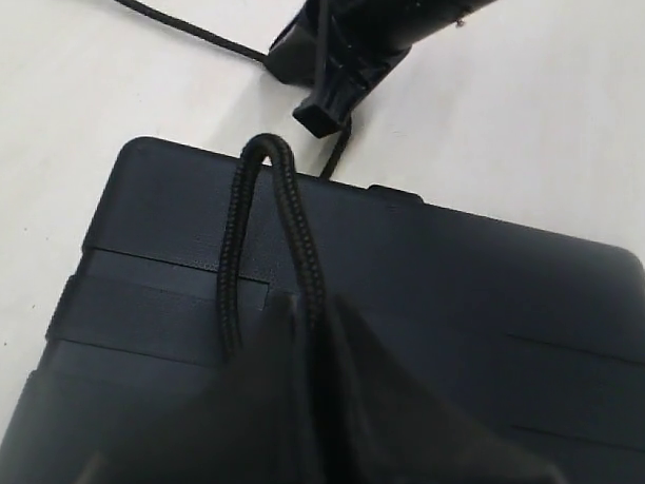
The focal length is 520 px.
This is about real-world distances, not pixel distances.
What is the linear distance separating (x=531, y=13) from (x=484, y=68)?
8.4 centimetres

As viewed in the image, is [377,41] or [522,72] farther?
[522,72]

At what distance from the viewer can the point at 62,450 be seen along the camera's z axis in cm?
18.6

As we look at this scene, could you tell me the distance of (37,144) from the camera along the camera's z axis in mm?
310

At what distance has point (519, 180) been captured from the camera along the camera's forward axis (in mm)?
355

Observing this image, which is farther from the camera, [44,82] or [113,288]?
[44,82]

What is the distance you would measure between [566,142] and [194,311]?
297 millimetres

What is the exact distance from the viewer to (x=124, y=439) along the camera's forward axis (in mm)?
190

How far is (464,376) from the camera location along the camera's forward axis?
22.4 cm

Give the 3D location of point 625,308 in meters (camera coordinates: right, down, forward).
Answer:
(0.144, 0.031, 0.251)

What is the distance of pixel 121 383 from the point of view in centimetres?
19.8

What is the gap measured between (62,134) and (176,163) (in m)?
0.120

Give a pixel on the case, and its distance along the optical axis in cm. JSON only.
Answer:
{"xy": [490, 296], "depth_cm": 24.1}

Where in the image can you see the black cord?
(299, 233)

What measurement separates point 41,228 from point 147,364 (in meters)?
0.135

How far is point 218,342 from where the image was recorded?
211 mm

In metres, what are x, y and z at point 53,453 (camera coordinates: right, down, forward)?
(-0.094, 0.073, 0.185)

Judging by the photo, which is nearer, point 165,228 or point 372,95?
point 165,228

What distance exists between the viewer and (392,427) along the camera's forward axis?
2.60 inches
